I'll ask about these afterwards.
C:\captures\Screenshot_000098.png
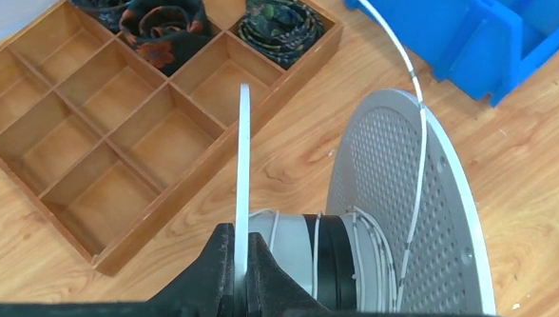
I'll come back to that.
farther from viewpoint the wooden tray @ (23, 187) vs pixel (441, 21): Pixel (441, 21).
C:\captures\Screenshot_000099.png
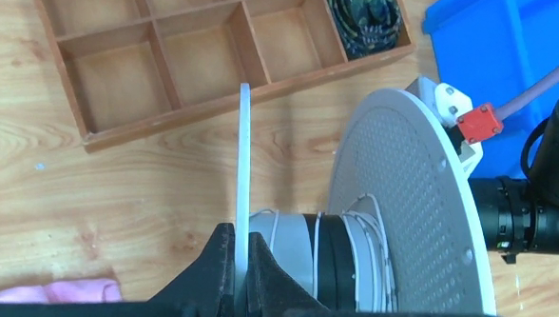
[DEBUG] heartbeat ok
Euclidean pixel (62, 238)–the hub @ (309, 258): 274 millimetres.
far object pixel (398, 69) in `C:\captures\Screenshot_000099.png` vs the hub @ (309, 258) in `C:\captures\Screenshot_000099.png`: Pixel (398, 69) in `C:\captures\Screenshot_000099.png`.
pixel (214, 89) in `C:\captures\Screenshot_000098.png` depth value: 460 millimetres.
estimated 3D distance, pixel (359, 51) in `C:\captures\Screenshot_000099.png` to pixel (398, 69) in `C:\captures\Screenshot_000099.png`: 91 millimetres.
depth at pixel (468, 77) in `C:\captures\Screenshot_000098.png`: 453 millimetres.
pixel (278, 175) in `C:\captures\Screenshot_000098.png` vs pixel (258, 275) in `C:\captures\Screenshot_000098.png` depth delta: 328 millimetres.
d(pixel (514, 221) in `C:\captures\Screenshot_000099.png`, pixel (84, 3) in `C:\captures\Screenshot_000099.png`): 403 millimetres.
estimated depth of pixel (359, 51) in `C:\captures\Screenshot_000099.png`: 428 millimetres.
